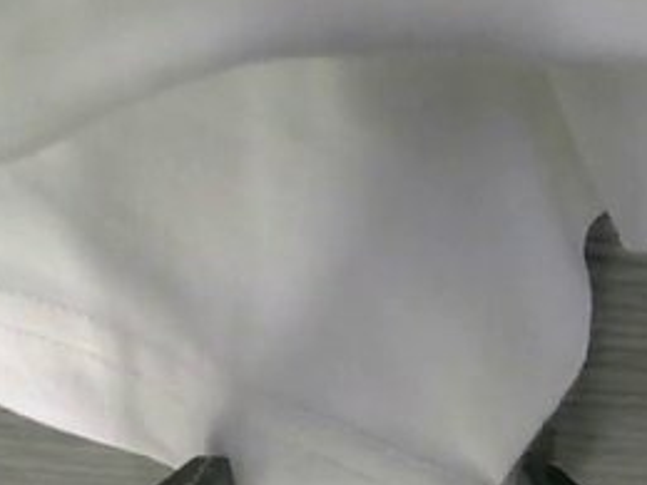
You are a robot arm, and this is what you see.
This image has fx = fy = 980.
Estimate depth: the white shirt at x=359, y=327. Spell it out.

thirteen centimetres

what is distance of the point at x=31, y=23 to the camera
Spell it out.

twelve centimetres

From where this photo was taken, how far away is the point at x=496, y=421? Spell it out.

fourteen centimetres

Less than 15 centimetres from the camera: is that where the point at x=581, y=157 is?

yep

Of the point at x=110, y=63 and the point at x=175, y=438, which sits deeper in the scene?

the point at x=175, y=438

